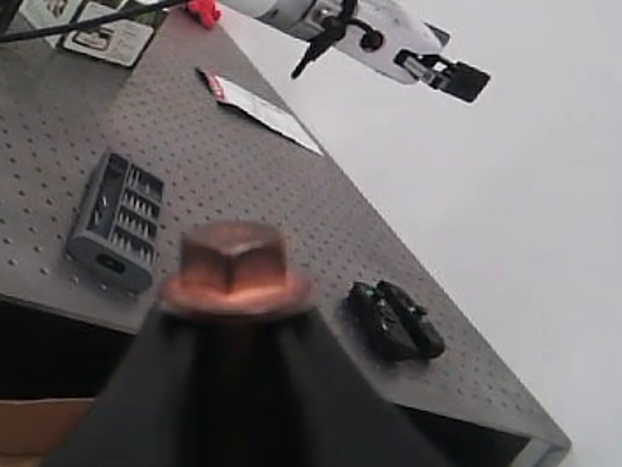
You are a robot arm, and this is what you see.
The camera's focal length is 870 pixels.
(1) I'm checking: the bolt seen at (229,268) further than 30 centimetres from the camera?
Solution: No
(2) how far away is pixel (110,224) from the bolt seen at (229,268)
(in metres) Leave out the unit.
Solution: 0.592
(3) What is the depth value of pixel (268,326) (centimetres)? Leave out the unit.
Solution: 10.7
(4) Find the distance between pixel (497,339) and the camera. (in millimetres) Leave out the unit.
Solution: 1077
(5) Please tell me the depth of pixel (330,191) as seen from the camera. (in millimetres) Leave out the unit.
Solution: 1214
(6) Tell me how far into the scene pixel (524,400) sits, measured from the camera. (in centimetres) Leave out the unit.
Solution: 100.6
